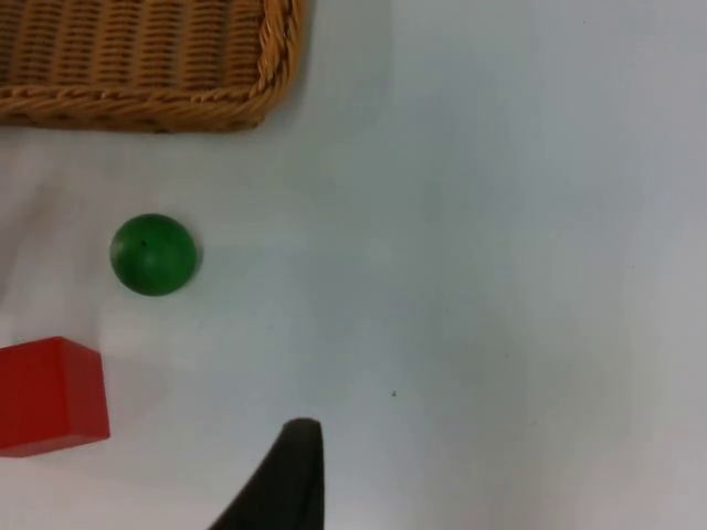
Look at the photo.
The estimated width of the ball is 44 mm.
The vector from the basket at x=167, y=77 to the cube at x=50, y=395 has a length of 202 mm.
